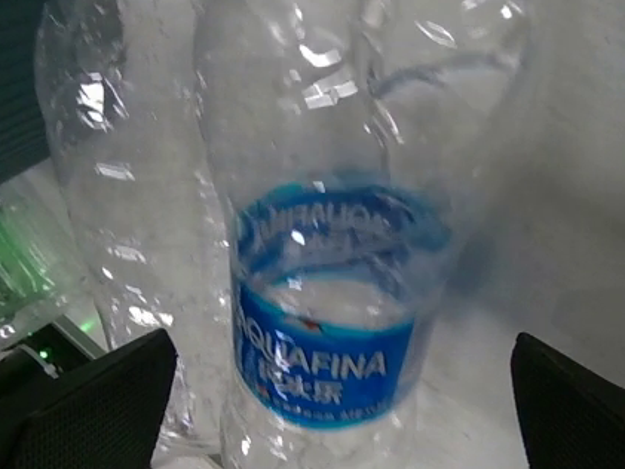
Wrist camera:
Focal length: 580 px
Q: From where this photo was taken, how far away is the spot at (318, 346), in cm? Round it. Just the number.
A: 13
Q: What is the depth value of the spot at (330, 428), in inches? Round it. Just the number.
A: 6
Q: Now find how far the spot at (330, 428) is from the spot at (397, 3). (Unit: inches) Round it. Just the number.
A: 4
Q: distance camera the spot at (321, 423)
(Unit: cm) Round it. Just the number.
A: 15
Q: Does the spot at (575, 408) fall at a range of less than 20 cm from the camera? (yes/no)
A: yes
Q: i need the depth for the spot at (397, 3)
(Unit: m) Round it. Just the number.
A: 0.14
